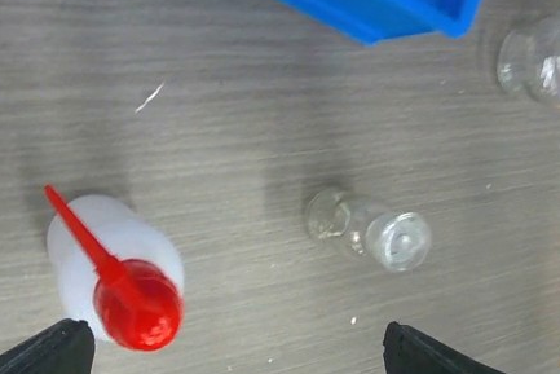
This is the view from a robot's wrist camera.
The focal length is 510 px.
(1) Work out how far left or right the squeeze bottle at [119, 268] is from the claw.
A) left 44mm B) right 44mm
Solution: A
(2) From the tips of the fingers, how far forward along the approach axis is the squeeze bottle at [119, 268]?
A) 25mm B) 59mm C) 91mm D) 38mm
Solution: D
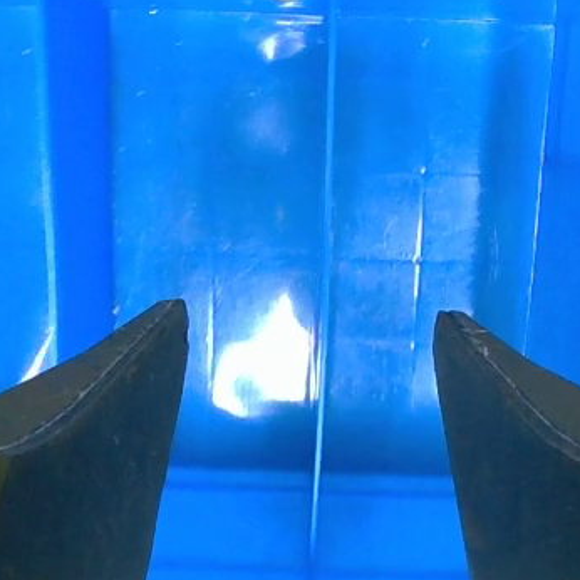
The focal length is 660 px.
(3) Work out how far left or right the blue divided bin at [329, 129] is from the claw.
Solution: right 6mm
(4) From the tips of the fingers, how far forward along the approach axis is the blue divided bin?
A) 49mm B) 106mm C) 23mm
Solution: B
